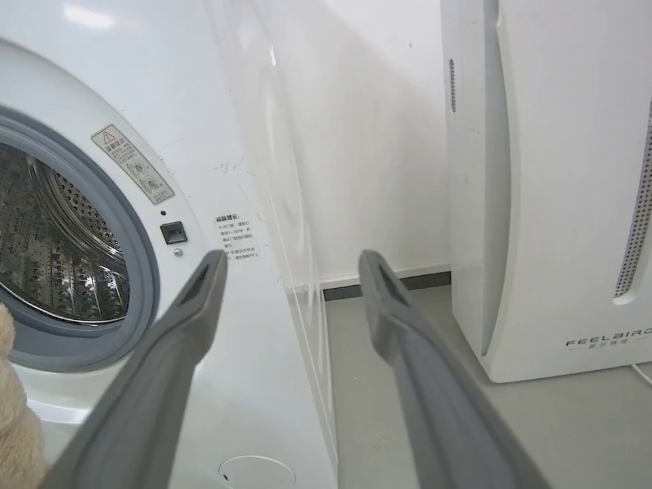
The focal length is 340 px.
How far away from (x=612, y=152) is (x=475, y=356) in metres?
0.456

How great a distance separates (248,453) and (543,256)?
0.510 metres

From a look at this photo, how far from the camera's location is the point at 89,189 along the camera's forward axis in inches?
11.55

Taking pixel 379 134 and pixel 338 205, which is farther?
pixel 338 205

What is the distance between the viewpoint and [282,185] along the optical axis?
0.450m

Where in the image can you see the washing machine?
[30,223]

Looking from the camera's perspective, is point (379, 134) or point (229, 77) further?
point (379, 134)

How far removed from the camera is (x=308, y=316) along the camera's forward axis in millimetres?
479

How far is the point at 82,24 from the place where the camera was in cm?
22.5

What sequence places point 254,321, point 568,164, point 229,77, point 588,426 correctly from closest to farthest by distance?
point 229,77 → point 254,321 → point 568,164 → point 588,426

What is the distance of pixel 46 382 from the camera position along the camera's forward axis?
41.8 cm

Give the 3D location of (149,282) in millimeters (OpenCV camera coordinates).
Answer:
(-195, 43, 347)

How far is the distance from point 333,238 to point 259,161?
0.603 meters

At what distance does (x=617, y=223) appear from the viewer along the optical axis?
19.45 inches

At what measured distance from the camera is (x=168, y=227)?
12.53 inches

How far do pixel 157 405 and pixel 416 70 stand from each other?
0.806 m

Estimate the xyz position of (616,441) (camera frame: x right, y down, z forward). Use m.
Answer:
(0.453, 0.308, 0.547)

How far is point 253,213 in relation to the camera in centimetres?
29.7
